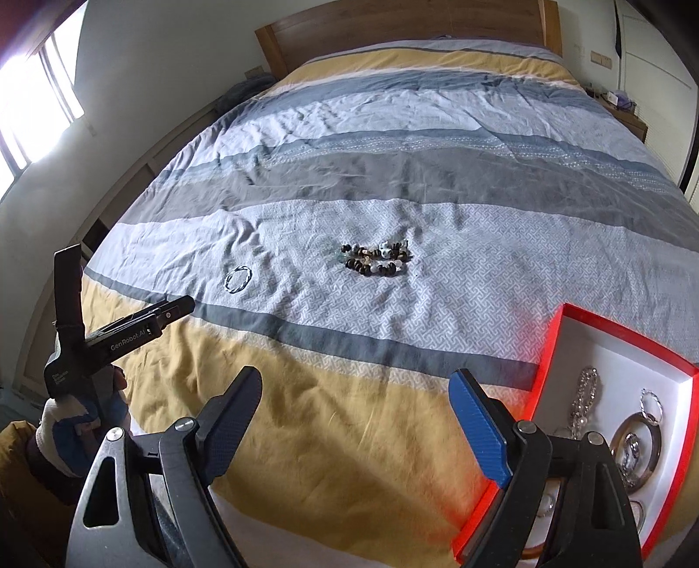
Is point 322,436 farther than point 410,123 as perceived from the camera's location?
No

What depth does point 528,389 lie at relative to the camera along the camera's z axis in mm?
172

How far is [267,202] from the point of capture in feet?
1.306

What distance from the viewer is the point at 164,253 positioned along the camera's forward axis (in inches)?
16.43

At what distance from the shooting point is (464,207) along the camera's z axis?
288 millimetres

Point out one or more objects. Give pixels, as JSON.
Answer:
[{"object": "beaded bracelet", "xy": [377, 260]}]

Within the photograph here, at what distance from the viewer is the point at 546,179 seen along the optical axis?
0.283m

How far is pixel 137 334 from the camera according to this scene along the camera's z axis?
0.160m

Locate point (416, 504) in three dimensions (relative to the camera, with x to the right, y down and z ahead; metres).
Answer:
(0.044, 0.152, 0.152)

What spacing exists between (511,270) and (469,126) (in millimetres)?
363

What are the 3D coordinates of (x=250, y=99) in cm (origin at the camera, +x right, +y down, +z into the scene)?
(-55.4, -104.6, 105.9)

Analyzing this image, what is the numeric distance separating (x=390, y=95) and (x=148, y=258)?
0.747 m

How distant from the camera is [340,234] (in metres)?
0.315

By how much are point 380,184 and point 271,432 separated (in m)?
0.328

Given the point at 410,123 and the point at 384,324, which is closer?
the point at 384,324

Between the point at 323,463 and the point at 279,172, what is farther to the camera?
the point at 279,172

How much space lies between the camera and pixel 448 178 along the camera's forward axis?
1.075 feet

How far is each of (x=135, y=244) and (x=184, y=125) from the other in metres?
1.402
